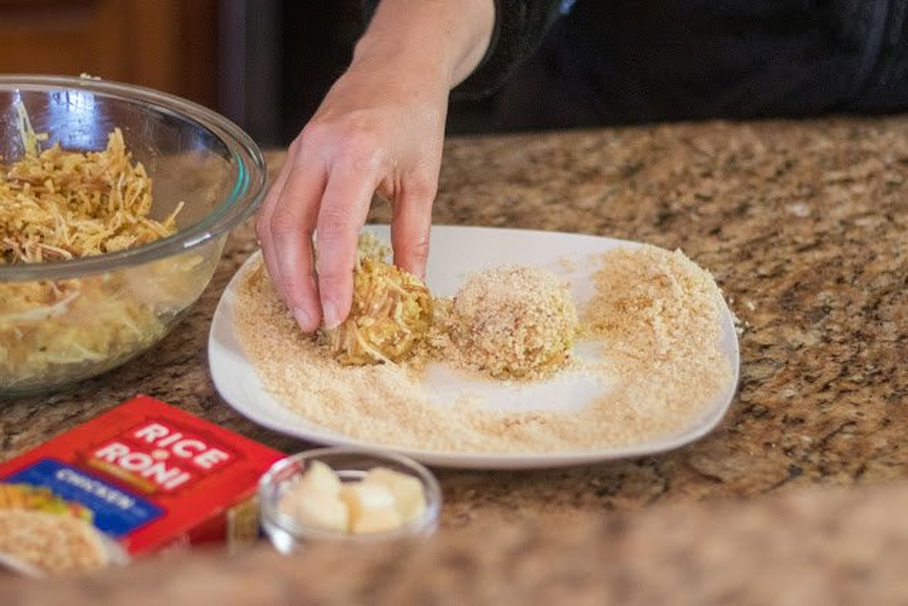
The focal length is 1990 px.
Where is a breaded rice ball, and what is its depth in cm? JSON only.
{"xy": [513, 322], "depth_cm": 103.3}
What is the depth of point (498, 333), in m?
1.03
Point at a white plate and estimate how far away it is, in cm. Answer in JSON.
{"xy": [439, 380], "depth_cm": 103.3}
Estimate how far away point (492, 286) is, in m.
1.05
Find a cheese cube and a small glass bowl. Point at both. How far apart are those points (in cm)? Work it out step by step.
Cheese cube: pixel (317, 509), depth ≈ 84.0 cm
Small glass bowl: pixel (346, 471), depth ≈ 89.1 cm
Offset across the image ≈ 1.5 cm
Depth offset = 89.1 − 84.0 = 5.1 cm
Distance = √(offset across the image² + depth offset²) = √(1.5² + 5.1²) = 5.3 cm
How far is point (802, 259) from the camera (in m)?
1.22
